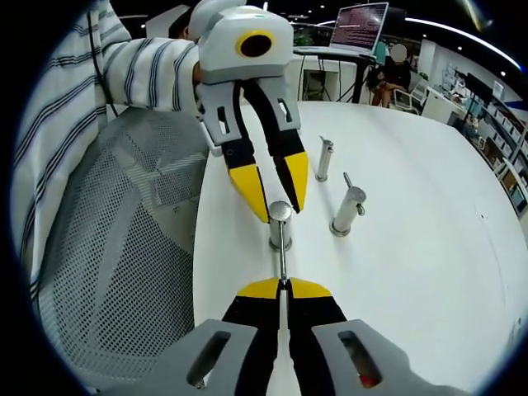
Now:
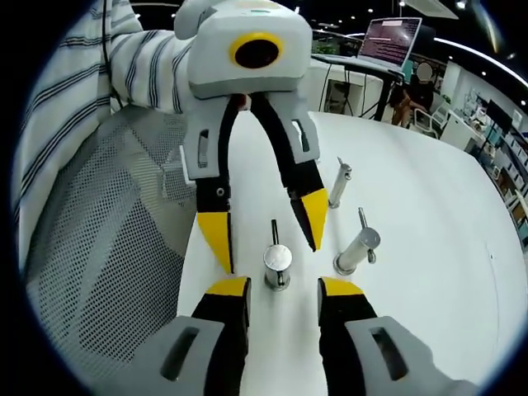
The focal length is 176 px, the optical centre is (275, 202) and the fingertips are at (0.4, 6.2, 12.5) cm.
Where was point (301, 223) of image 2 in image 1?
[284, 185]
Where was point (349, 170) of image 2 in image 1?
[331, 144]
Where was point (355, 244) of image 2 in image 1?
[345, 202]
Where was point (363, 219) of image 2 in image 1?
[348, 181]
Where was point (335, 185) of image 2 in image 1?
[320, 160]
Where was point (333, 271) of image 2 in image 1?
[331, 234]
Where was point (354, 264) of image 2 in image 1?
[348, 224]
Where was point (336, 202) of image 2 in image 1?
[324, 176]
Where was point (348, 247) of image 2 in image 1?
[339, 209]
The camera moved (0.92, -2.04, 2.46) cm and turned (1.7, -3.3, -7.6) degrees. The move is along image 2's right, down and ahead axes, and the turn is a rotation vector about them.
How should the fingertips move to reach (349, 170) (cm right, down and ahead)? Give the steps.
Same point in image 1: (331, 144)
Lens distortion: too large to triangulate
Estimated depth ≈ 17.5 cm
Right of the camera ≈ 8.0 cm
Down from the camera ≈ -3.4 cm
Offset = (right, down, depth) − fingertips = (8.0, -3.4, 17.5) − (0.4, 6.2, 12.5) = (7.6, -9.6, 5.0) cm
Between the fingers? no
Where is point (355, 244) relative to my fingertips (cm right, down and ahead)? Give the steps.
Same point in image 1: (345, 202)
Lens distortion: too large to triangulate
Estimated depth ≈ 13.1 cm
Right of the camera ≈ 6.6 cm
Down from the camera ≈ 3.5 cm
Offset = (right, down, depth) − fingertips = (6.6, 3.5, 13.1) − (0.4, 6.2, 12.5) = (6.2, -2.7, 0.6) cm
Between the fingers? no
